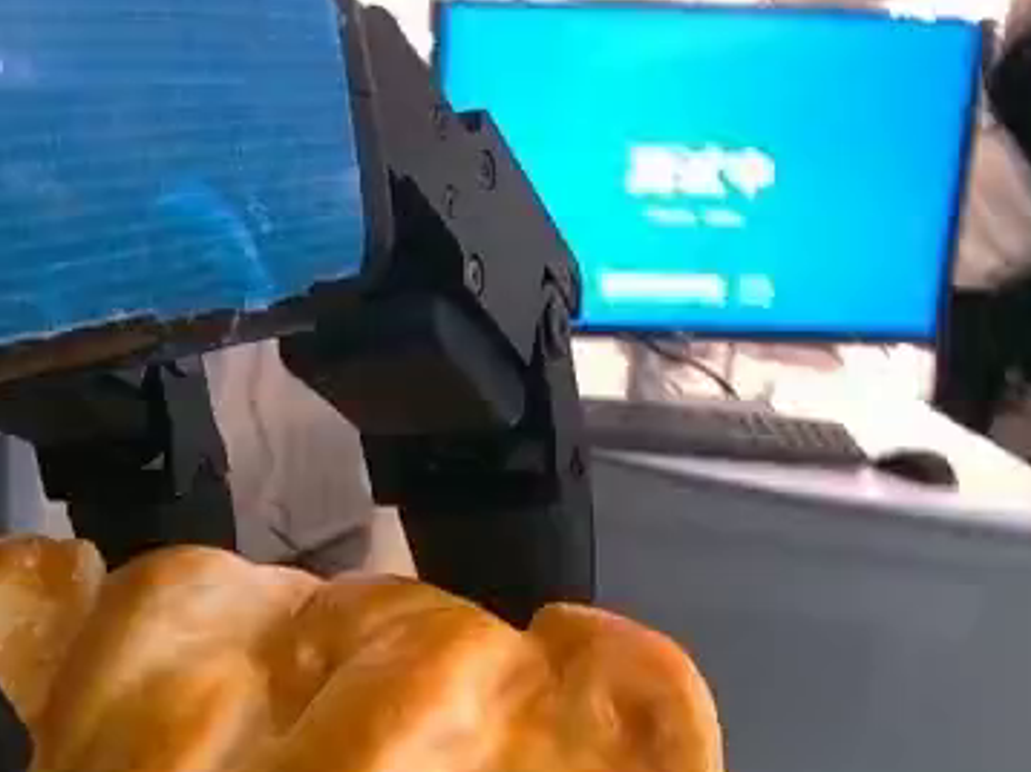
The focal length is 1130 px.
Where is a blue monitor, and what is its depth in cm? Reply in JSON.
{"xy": [747, 174], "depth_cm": 108.3}
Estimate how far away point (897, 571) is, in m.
0.921
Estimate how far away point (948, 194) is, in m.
1.099
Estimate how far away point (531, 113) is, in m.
1.051
